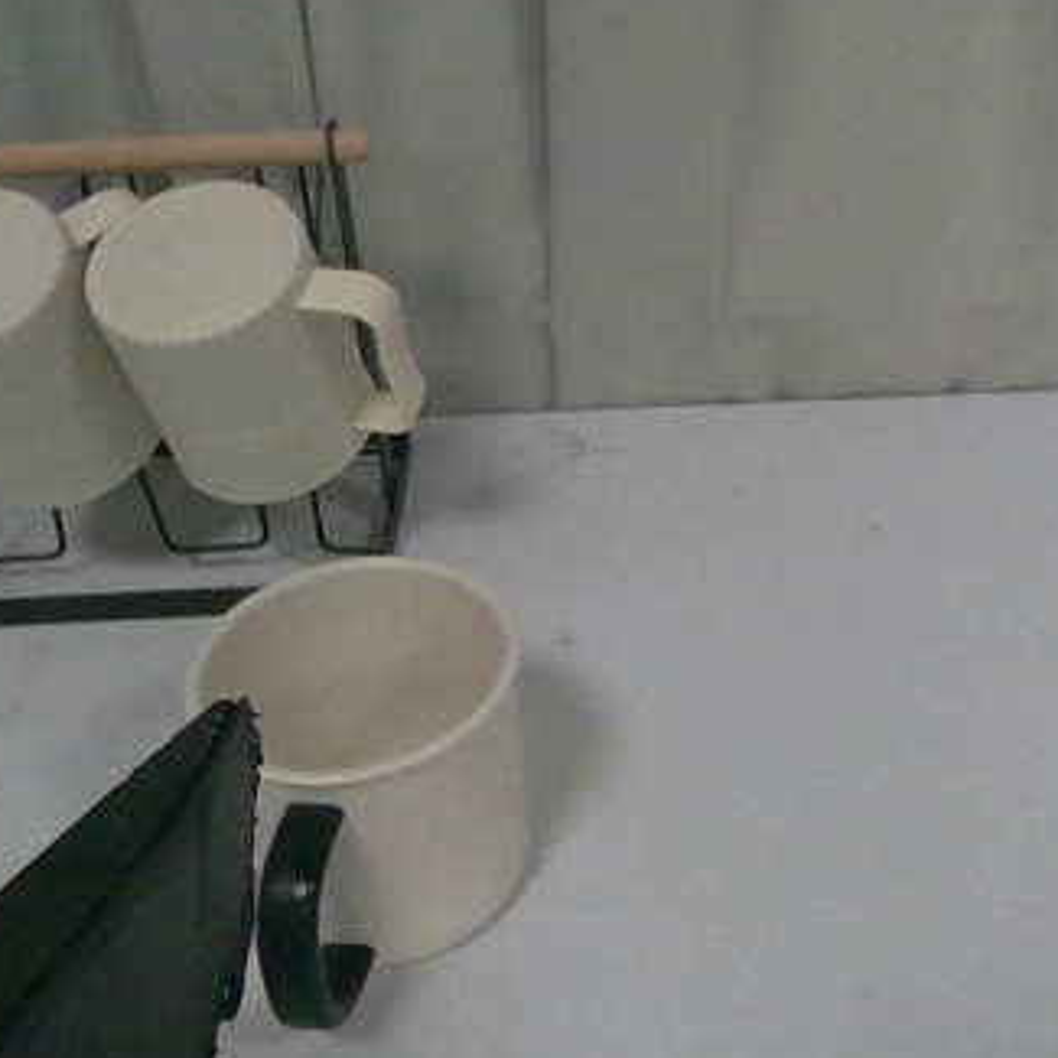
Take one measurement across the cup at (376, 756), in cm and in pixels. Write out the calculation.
Real span: about 12.0 cm
Edge pixels: (323, 567), (432, 955)
Span in the image = sqrt((432 - 323)^2 + (955 - 567)^2) = 403 px
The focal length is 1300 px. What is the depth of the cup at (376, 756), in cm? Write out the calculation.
Depth = focal length * real span / span in the image = 1300 * 12.0 / 403 = 38.7 cm
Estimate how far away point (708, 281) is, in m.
0.61
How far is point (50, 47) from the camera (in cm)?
51.9
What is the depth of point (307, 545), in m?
0.55
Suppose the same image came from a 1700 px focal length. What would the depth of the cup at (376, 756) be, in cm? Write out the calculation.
Depth = focal length * real span / span in the image = 1700 * 12.0 / 403 = 50.6 cm
